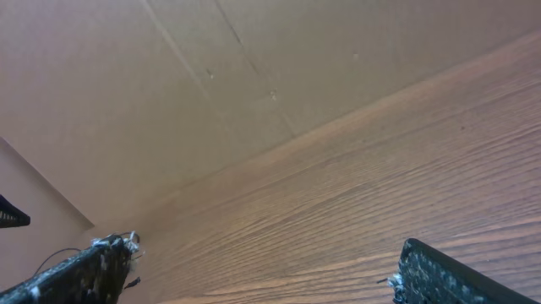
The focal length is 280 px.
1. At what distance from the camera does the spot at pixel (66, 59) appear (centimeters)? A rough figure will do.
Estimated at 66cm.
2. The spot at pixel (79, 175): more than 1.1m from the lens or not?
No
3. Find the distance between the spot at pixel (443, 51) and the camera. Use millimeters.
Its depth is about 513mm.
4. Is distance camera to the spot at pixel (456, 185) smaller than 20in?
Yes
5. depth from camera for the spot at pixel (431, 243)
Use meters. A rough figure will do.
Around 0.26m.
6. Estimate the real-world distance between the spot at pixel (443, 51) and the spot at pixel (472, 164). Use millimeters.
Roughly 302mm in a straight line.
